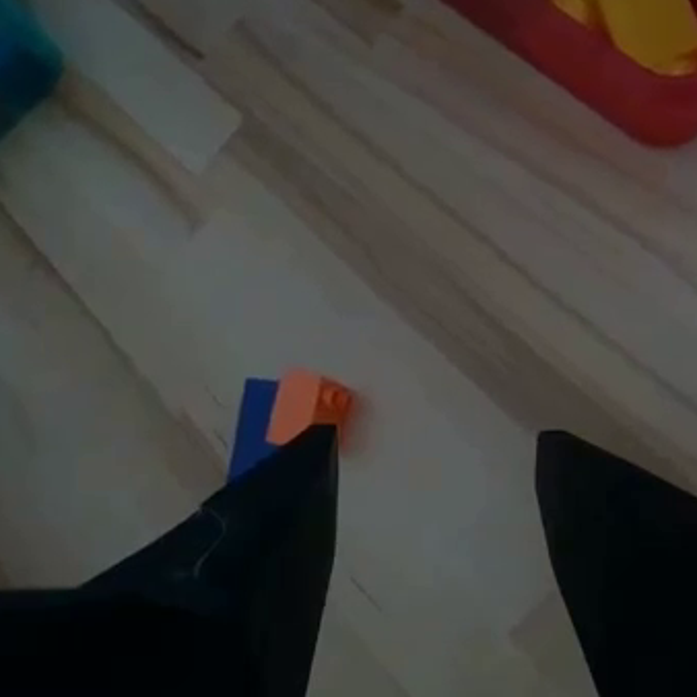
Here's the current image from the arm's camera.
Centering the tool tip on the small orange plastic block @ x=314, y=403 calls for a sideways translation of 3.8 cm left.
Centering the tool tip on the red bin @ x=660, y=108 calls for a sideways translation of 9.4 cm right.
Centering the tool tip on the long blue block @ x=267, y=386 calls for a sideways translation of 6.2 cm left.
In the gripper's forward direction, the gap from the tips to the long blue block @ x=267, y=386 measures 18.0 cm.
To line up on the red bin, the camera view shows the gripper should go up.
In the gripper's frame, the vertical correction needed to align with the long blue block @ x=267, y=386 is 7.1 cm down.
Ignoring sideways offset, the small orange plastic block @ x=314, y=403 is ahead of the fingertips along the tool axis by 15.4 cm.
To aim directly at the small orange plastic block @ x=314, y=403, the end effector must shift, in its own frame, down.
